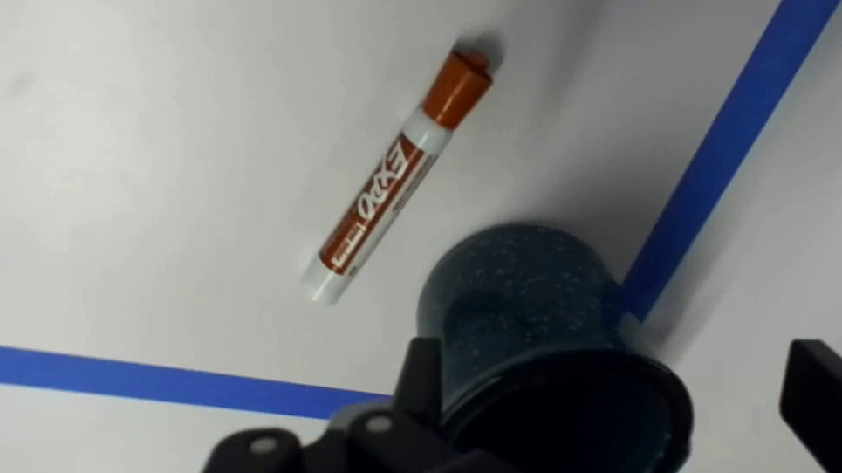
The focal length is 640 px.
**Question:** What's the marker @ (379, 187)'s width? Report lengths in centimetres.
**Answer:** 1.8 cm

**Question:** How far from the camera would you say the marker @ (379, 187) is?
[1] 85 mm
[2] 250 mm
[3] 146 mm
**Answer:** [2] 250 mm

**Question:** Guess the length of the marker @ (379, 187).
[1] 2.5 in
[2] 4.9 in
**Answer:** [2] 4.9 in

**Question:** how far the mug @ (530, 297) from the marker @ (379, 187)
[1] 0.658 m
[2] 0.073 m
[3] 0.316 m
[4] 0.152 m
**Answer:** [2] 0.073 m

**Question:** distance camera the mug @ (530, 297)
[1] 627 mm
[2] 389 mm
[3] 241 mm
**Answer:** [3] 241 mm

